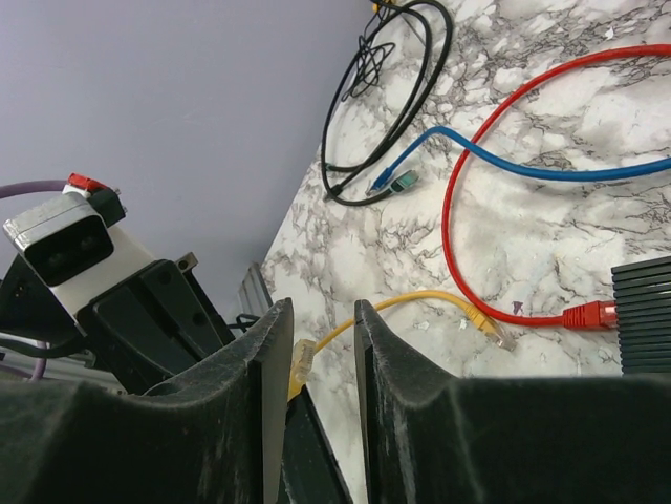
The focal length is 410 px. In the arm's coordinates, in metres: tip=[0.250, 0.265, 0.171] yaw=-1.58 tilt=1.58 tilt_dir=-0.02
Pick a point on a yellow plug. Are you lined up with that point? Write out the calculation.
Yellow plug: pixel (480, 320)
Going straight down, the gripper lands at: (572, 400)
Offset right in the image ≈ -0.036 m
Offset up in the image ≈ 0.066 m
Image right, in the arm's axes = (cos(yaw), sin(yaw)) = (cos(-1.58), sin(-1.58)) = (-0.009, -1.000)
Image up, in the arm's axes = (-sin(yaw), cos(yaw)) = (1.000, -0.009)
Move = offset right × image right + offset up × image up = -0.036 × (-0.009, -1.000) + 0.066 × (1.000, -0.009) = (0.066, 0.035) m
New position = tip + move = (0.250, 0.265) + (0.066, 0.035) = (0.316, 0.300) m
Distance to move = √(0.066² + 0.035²) = 0.075 m
Lined up (within 0.02 m)? 0.075 ≥ 0.02, so no
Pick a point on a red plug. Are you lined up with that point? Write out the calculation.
Red plug: pixel (598, 314)
Going straight down, the gripper lands at: (572, 400)
Offset right in the image ≈ 0.038 m
Offset up in the image ≈ 0.028 m
Image right, in the arm's axes = (cos(yaw), sin(yaw)) = (cos(-1.58), sin(-1.58)) = (-0.009, -1.000)
Image up, in the arm's axes = (-sin(yaw), cos(yaw)) = (1.000, -0.009)
Move = offset right × image right + offset up × image up = 0.038 × (-0.009, -1.000) + 0.028 × (1.000, -0.009) = (0.028, -0.038) m
New position = tip + move = (0.250, 0.265) + (0.028, -0.038) = (0.278, 0.227) m
Distance to move = √(0.028² + (-0.038)²) = 0.047 m
Lined up (within 0.02 m)? 0.047 ≥ 0.02, so no
